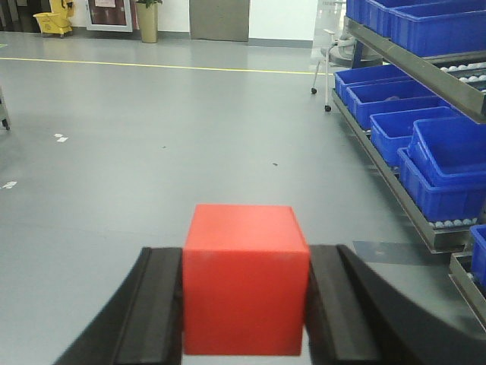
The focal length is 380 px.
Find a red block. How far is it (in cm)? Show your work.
Position in the image: (245, 256)
Endpoints: (183, 279), (306, 280)
Size in pixels = sqrt((306 - 183)^2 + (280 - 279)^2) = 123 px
True size: about 3.4 cm
Distance from the camera = focal length * true size / size in pixels = 380 * 3.4 / 123 = 10.5 cm
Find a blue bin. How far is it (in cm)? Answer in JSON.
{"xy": [392, 128], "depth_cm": 195.2}
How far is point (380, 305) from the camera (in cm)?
8.5
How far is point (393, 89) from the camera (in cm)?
232.0
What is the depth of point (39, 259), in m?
1.478
